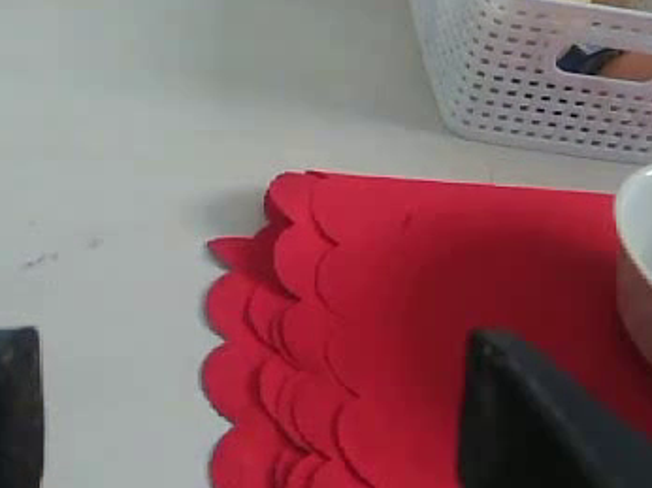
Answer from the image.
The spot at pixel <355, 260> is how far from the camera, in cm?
39.0 centimetres

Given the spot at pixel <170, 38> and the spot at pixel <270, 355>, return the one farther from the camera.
The spot at pixel <170, 38>

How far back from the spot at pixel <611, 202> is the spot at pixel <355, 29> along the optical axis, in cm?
11.4 centimetres

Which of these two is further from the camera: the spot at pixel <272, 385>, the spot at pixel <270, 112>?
The spot at pixel <270, 112>

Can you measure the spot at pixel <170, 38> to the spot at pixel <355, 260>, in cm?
20.1 centimetres

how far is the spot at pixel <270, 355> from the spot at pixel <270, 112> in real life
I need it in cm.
16.8 centimetres

